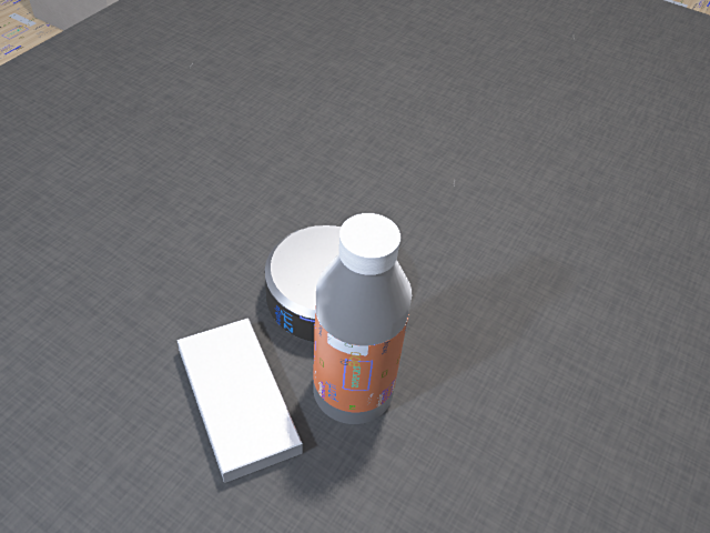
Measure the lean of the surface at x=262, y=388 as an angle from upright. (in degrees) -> about 90 degrees
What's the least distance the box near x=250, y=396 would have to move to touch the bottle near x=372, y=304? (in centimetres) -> about 2.1 centimetres
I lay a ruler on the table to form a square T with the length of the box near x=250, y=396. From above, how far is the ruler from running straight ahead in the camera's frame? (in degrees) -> about 66 degrees
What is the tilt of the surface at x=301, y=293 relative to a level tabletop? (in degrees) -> about 0 degrees
